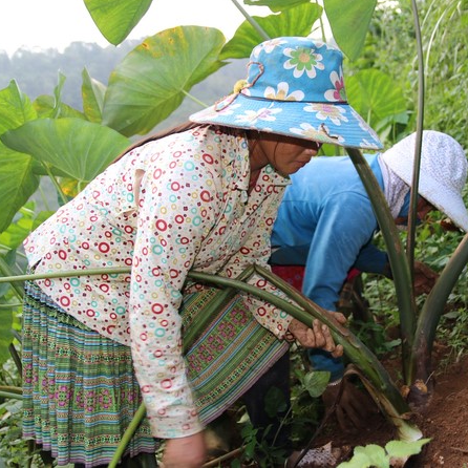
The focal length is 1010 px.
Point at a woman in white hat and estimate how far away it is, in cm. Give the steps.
Location: (352, 225)
Endpoints: (312, 363), (427, 130)
Span in pixels = sqrt((427 - 312)**2 + (363 - 130)**2) = 260 px
Actual span ~ 62.6 cm
Distance from the camera = focal length * actual span / span in pixels = 1010 * 62.6 / 260 = 243.2 cm
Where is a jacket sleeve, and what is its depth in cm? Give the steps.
Location: (165, 288)
Endpoints: (158, 437), (169, 153)
Span in pixels = sqrt((169 - 158)**2 + (437 - 153)**2) = 284 px
Actual span ~ 50.1 cm
Distance from the camera = focal length * actual span / span in pixels = 1010 * 50.1 / 284 = 178.2 cm
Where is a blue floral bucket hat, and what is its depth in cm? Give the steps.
Location: (293, 96)
Endpoints: (192, 114), (377, 135)
Span in pixels = sqrt((377 - 192)**2 + (135 - 114)**2) = 186 px
Actual span ~ 34.3 cm
Distance from the camera = focal length * actual span / span in pixels = 1010 * 34.3 / 186 = 186.3 cm
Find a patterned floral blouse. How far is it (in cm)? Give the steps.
Location: (161, 251)
Endpoints: (152, 431), (211, 127)
Span in pixels = sqrt((211 - 152)**2 + (431 - 127)**2) = 310 px
Actual span ~ 58.4 cm
Distance from the camera = focal length * actual span / span in pixels = 1010 * 58.4 / 310 = 190.3 cm
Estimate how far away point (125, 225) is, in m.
1.959
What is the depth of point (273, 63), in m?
1.862
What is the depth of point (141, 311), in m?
1.779
